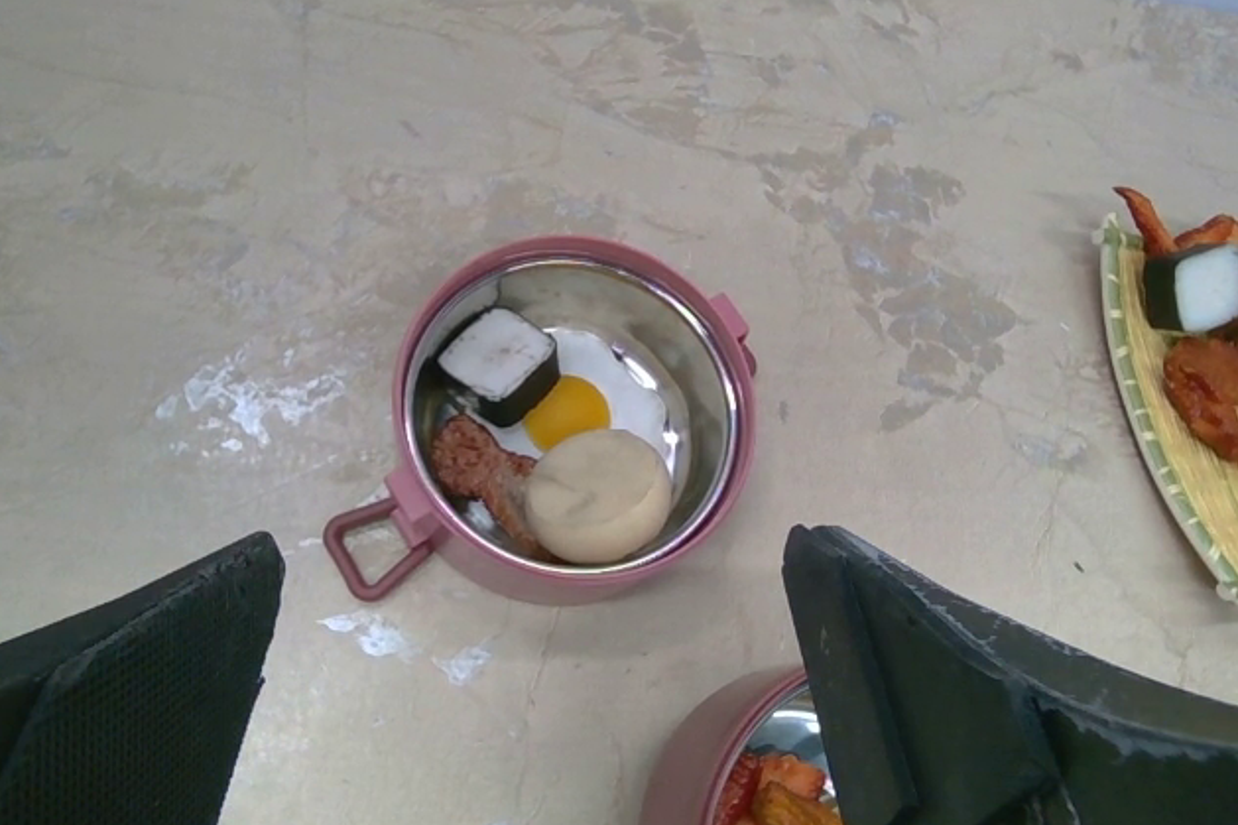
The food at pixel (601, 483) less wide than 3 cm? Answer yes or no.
No
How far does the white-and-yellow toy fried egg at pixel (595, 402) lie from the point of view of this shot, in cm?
38.7 cm
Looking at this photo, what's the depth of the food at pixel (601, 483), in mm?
327 mm
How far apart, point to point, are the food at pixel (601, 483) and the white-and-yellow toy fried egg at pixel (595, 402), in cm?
6.8 cm
